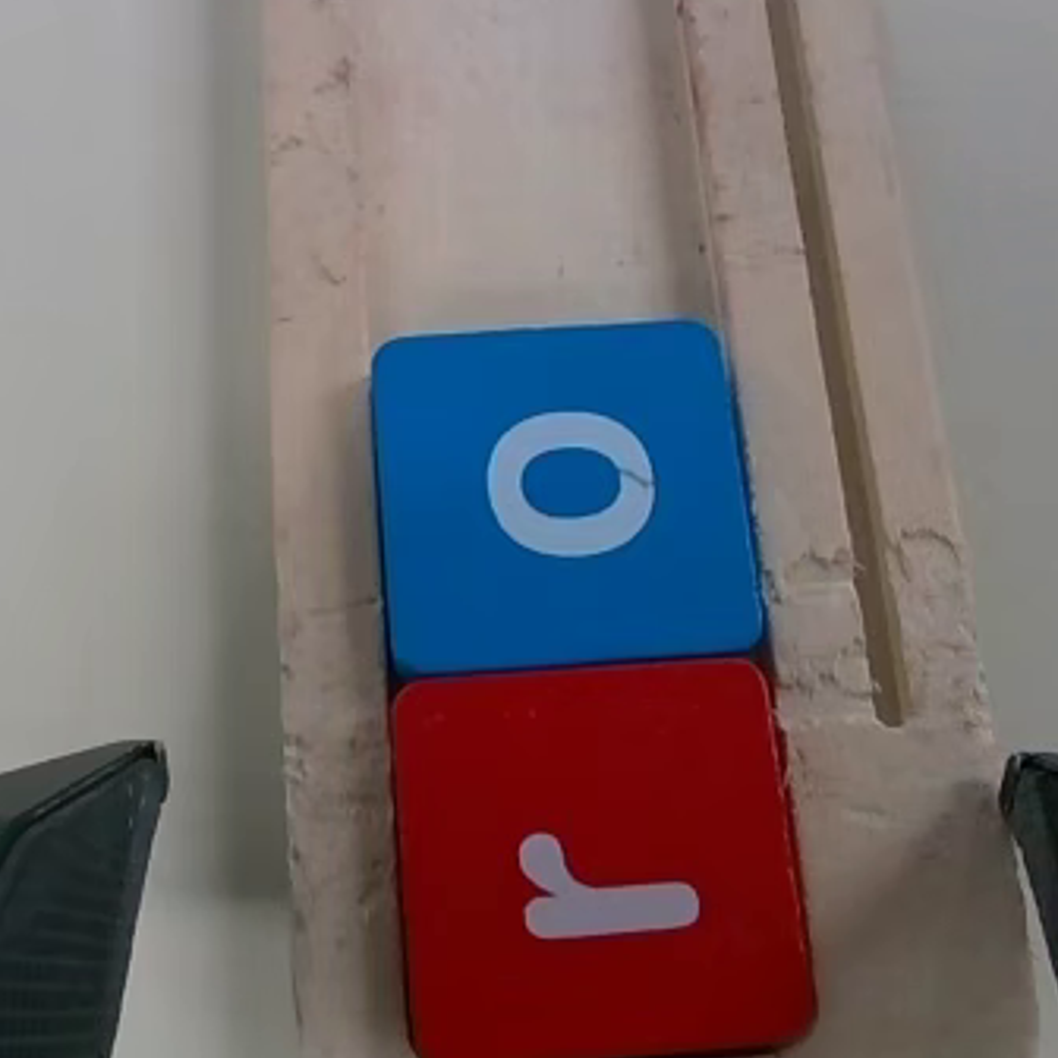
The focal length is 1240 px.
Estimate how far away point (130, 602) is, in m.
0.122
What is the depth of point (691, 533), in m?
0.102
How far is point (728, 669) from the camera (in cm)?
9.9
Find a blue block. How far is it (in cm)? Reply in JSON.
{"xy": [565, 502], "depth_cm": 10.3}
